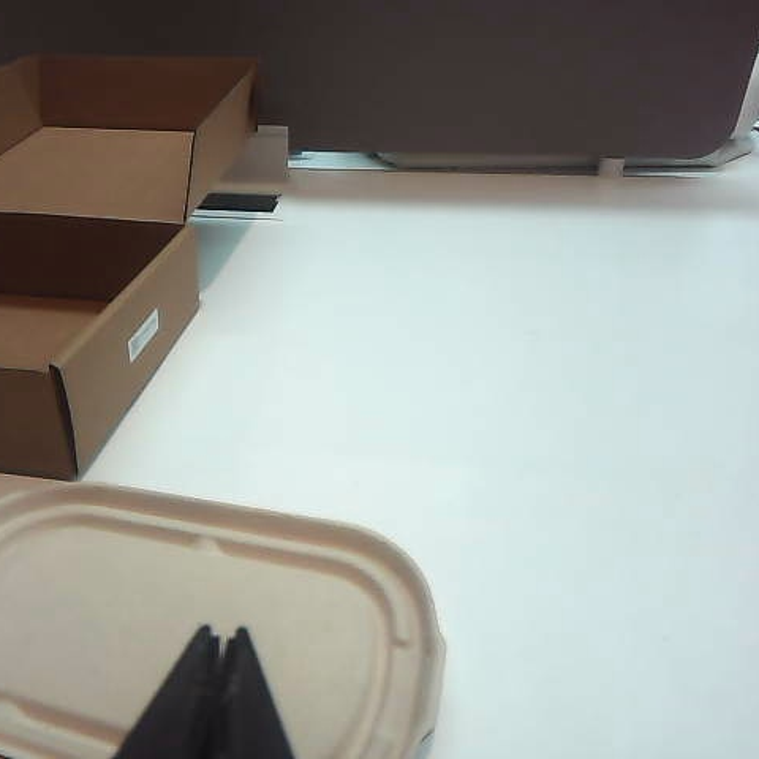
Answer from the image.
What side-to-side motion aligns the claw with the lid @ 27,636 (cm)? Left by 9.2 cm.
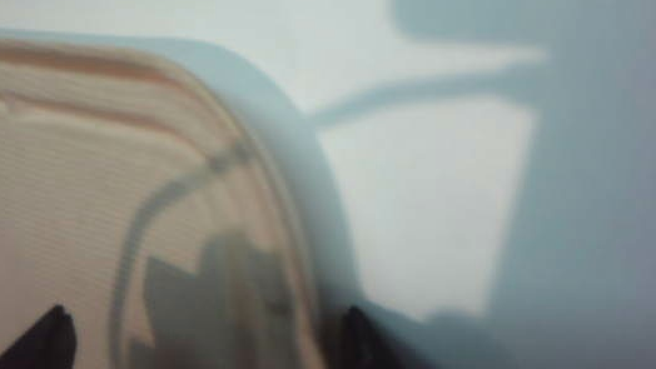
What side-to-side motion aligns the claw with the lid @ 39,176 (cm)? Left by 5.3 cm.
